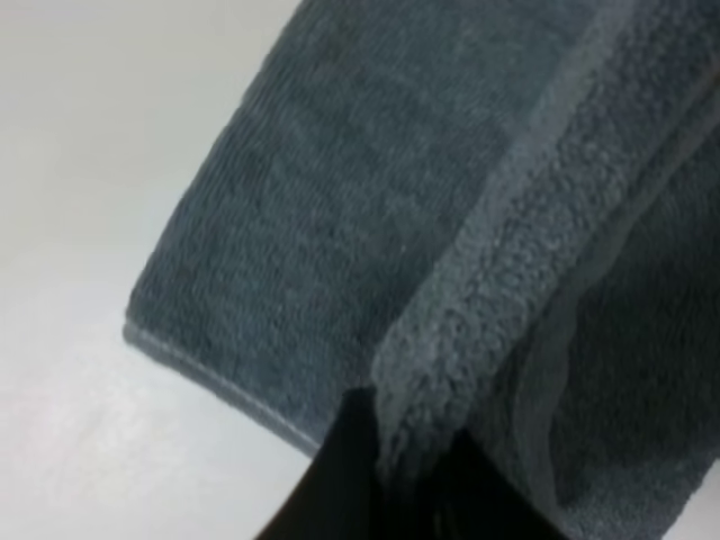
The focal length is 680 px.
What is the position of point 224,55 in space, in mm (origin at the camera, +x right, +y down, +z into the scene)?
(-43, -68, 220)

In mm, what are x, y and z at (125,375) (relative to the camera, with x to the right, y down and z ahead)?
(-77, 35, 226)

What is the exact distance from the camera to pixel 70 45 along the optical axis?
0.22m

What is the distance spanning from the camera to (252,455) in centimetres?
22.4

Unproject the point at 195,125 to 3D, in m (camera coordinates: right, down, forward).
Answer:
(-0.053, -0.046, 0.221)

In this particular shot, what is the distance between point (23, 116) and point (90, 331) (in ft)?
0.24

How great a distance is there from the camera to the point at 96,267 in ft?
0.74

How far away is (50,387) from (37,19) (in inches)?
4.70

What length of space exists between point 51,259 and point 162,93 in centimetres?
6.5

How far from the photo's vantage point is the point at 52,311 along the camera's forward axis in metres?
0.23

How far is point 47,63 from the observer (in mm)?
223

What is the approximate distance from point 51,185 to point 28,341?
5.2 cm

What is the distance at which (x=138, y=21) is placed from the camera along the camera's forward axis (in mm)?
221

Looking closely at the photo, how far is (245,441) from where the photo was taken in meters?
0.22

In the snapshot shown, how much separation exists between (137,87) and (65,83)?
2.3 centimetres

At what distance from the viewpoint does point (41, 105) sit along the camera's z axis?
22.4 cm

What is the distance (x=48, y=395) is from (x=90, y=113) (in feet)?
0.31

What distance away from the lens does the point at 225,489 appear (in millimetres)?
225
